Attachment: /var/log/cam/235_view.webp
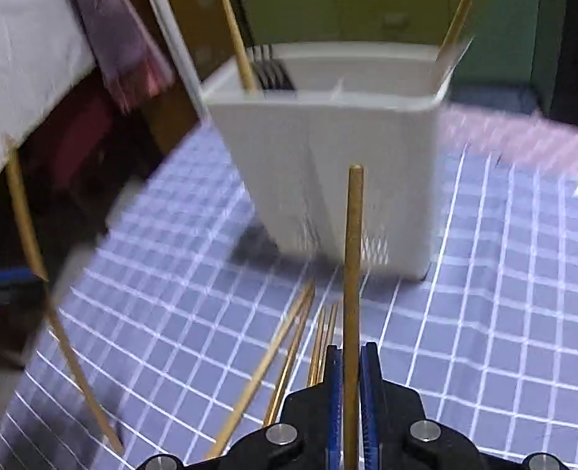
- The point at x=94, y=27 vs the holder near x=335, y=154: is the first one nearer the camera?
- no
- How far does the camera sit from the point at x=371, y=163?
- Along the camera's viewing axis, the point at x=371, y=163 is 0.209 m out.
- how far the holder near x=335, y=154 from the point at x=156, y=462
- A string stretched from the holder near x=335, y=154 to the point at x=156, y=462 would measure 0.183 m.
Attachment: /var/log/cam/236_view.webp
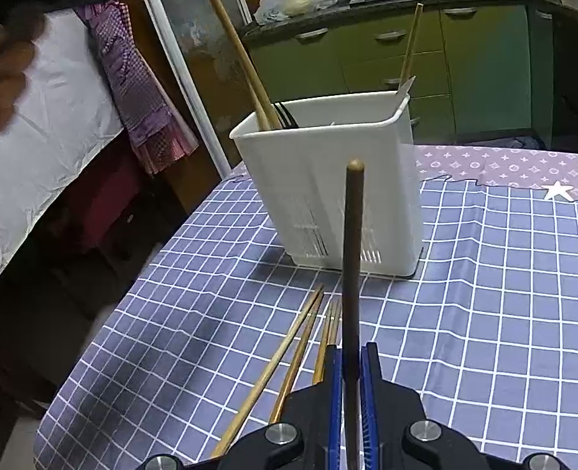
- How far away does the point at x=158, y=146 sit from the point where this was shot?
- Relative to the camera, the point at x=158, y=146 sits at a depth of 1.399 m.
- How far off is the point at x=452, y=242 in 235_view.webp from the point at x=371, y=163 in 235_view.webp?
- The point at x=371, y=163 in 235_view.webp and the point at x=452, y=242 in 235_view.webp sit about 0.132 m from each other.
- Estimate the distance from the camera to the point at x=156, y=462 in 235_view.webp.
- The picture puts the point at x=156, y=462 in 235_view.webp at a depth of 0.067 m.
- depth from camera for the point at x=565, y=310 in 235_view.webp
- From the lens, the point at x=565, y=310 in 235_view.webp is about 0.229 m away.
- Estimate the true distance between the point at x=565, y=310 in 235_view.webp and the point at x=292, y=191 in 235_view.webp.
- The 3D distance between the point at x=565, y=310 in 235_view.webp and the point at x=292, y=191 in 235_view.webp comes to 0.222 m.
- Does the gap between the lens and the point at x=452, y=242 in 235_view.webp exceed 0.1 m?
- yes
